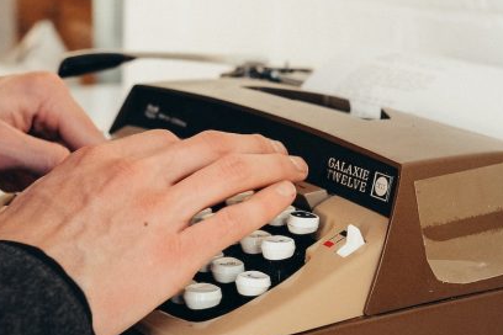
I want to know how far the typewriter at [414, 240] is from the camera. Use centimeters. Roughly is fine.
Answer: around 84 cm
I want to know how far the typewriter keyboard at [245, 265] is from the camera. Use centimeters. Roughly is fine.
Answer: around 87 cm
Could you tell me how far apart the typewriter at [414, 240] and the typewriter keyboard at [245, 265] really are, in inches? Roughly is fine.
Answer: around 4 in
